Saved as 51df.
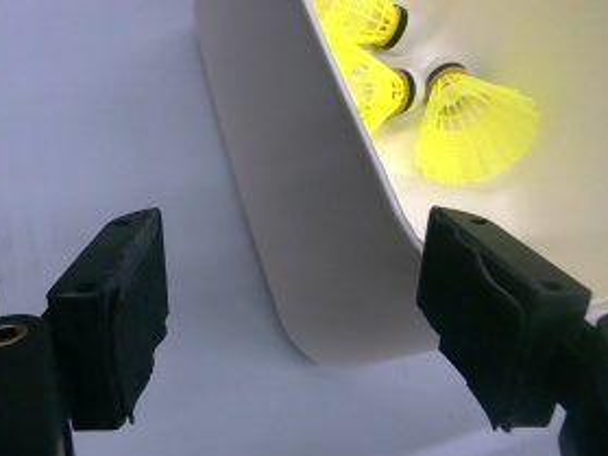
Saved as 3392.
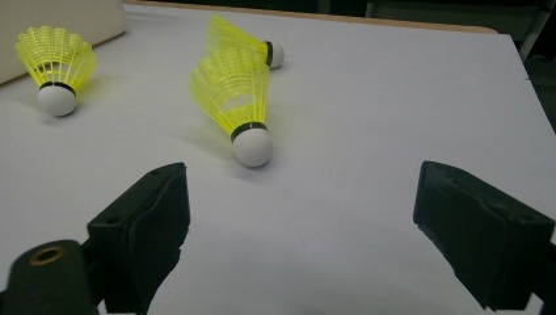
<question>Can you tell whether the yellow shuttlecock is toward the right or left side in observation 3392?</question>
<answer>Left</answer>
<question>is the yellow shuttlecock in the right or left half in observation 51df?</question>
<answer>Right</answer>
